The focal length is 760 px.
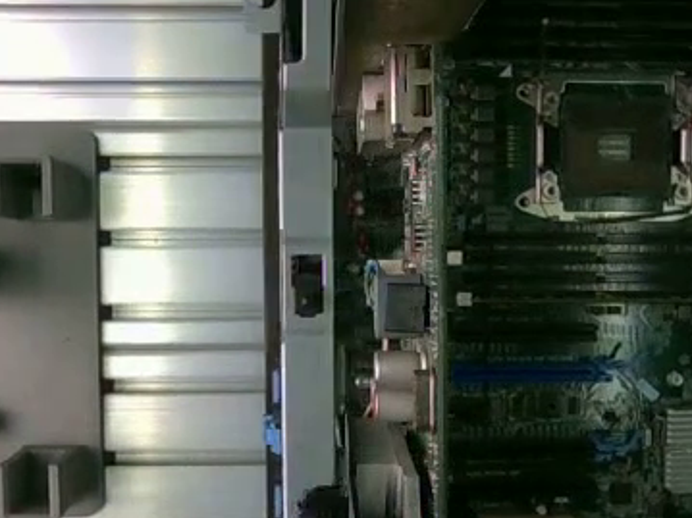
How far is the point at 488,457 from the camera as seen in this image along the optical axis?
394mm

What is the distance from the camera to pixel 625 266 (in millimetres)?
395

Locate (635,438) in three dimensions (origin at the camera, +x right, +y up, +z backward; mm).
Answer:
(152, -94, -392)

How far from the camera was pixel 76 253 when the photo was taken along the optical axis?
40.2cm

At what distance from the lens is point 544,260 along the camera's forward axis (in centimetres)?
39.4

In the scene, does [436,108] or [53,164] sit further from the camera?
[53,164]

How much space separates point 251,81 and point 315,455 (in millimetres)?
232

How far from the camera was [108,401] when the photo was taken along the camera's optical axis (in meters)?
0.41

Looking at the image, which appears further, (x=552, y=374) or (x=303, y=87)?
(x=552, y=374)

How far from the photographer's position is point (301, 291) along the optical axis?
9.49 inches

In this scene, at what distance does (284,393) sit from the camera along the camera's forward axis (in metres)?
0.24

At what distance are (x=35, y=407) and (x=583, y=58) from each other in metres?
0.34

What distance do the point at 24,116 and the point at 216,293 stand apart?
0.455ft

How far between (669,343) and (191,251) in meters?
0.26

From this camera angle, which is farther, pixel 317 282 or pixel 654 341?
pixel 654 341

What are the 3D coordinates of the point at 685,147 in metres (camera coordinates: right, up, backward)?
(0.174, 0.057, -0.391)

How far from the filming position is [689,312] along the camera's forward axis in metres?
0.40
